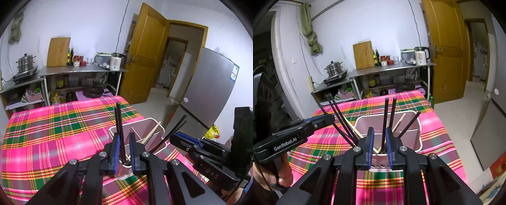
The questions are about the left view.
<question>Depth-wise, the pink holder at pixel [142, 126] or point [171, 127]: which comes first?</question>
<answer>the pink holder at pixel [142, 126]</answer>
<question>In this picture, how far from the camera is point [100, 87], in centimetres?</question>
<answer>137.7 cm</answer>
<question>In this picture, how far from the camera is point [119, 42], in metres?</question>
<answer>1.402 m</answer>
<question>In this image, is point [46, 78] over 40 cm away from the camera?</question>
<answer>yep</answer>
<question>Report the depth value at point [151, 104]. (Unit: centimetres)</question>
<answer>224.8 cm</answer>
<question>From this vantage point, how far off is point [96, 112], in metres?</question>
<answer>0.479 m</answer>
